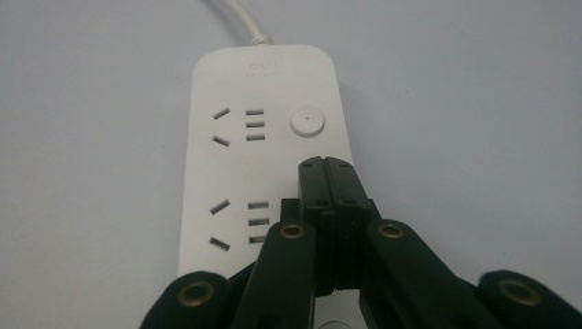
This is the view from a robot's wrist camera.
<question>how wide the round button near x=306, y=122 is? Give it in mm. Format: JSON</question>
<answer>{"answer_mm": 14}</answer>
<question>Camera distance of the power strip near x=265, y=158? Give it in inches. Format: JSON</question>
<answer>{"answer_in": 4.7}</answer>
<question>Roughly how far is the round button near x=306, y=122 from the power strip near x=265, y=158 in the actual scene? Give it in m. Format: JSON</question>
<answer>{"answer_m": 0.023}</answer>
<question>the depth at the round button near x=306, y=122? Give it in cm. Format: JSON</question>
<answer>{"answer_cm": 12.4}</answer>
